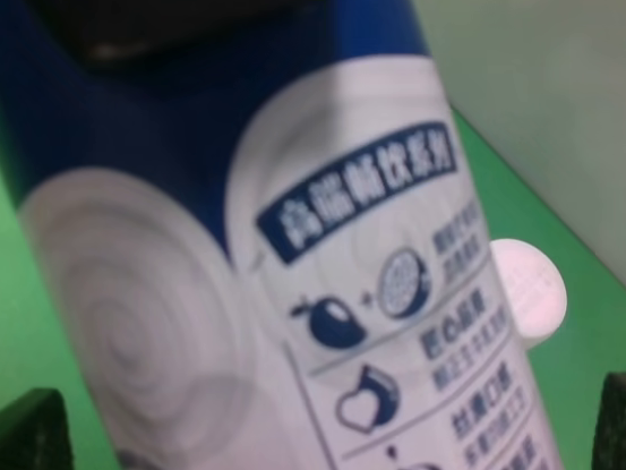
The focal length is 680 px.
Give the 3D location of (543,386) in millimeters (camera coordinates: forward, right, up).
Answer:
(401, 134, -88)

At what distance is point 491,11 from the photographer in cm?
40.4

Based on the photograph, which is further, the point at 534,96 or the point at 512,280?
the point at 534,96

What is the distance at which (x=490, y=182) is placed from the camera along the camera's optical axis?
0.45 metres

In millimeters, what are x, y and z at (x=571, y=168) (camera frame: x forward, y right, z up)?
(425, 159, 41)

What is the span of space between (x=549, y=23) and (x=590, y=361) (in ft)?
0.66

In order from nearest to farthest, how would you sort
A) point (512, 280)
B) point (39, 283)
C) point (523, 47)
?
point (512, 280), point (39, 283), point (523, 47)

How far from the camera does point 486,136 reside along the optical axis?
463 mm

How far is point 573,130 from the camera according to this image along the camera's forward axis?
1.342 ft

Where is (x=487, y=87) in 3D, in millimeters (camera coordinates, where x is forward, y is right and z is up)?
(437, 110, 93)

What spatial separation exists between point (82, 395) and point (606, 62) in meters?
0.32

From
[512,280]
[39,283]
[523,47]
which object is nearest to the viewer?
[512,280]

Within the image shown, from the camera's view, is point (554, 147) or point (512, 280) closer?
point (512, 280)

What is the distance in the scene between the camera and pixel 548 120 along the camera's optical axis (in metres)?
0.42

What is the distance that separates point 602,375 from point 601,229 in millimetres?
90

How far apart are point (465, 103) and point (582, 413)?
0.21 meters

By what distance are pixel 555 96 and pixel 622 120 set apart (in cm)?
4.0

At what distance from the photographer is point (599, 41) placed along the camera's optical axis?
36.6 cm

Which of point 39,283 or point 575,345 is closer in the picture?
point 39,283

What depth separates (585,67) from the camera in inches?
14.96

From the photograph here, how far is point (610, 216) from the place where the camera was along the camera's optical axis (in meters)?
0.42

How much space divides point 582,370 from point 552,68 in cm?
17.9

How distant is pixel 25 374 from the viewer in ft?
1.03
